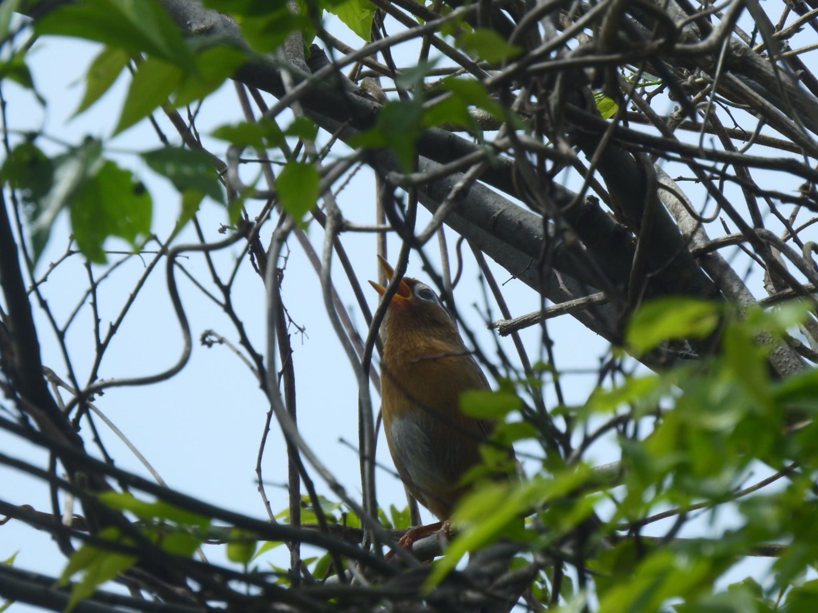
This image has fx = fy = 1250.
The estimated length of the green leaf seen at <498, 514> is 0.07 meters.
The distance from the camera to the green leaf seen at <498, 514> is 0.43 meters.
